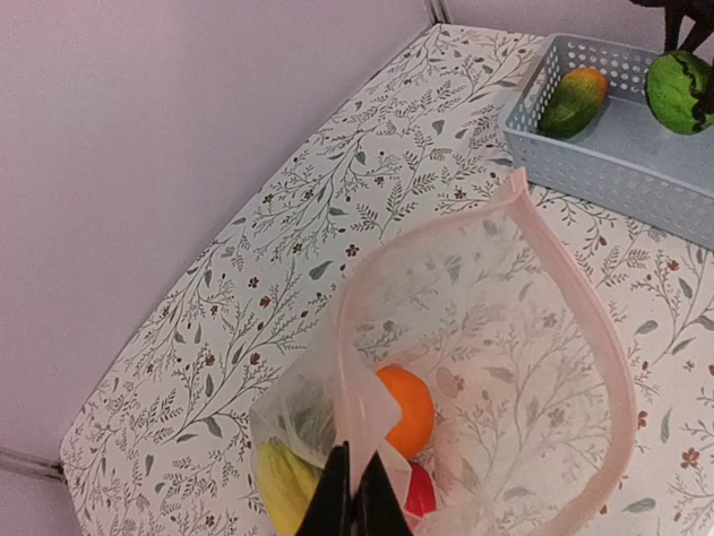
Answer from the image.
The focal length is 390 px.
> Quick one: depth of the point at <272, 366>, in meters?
approx. 0.419 m
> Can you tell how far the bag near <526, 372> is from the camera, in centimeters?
approx. 30.9 cm
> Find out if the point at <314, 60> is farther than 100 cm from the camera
no
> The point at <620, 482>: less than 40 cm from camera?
yes
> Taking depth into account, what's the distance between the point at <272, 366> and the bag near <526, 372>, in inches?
approx. 10.6 in
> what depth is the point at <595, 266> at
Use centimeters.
approx. 32.5 cm
